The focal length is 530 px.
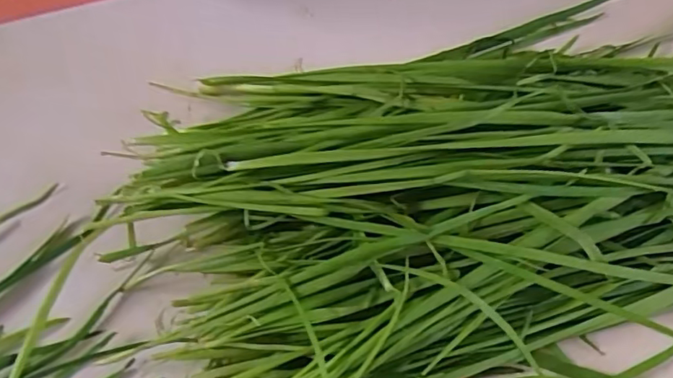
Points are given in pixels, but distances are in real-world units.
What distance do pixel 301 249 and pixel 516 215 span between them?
9.7 centimetres

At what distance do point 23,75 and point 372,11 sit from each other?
0.222 meters

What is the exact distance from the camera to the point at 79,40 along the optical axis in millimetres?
371

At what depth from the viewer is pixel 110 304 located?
265 millimetres

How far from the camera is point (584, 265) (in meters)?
0.206

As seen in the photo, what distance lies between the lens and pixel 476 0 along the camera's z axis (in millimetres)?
352

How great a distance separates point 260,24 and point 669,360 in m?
0.285

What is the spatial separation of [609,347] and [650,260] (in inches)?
1.66

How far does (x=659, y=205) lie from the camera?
215 mm

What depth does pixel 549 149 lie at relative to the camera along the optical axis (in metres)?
0.226

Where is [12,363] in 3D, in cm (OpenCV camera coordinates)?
(-14.0, 7.8, 25.2)

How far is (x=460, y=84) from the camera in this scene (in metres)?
0.274

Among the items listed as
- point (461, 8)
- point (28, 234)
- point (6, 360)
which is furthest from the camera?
point (461, 8)

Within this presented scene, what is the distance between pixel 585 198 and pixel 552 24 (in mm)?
132

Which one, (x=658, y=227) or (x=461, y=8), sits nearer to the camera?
(x=658, y=227)

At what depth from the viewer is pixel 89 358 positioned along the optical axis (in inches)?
9.88

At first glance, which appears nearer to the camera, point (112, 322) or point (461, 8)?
point (112, 322)

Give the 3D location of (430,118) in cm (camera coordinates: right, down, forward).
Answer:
(4.3, -3.1, 23.8)

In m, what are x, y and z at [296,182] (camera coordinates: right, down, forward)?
(-0.016, -0.002, 0.238)

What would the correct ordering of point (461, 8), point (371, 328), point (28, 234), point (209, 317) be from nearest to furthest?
point (371, 328) < point (209, 317) < point (28, 234) < point (461, 8)

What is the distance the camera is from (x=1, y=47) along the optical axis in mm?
384

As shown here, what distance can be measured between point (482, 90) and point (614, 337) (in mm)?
138
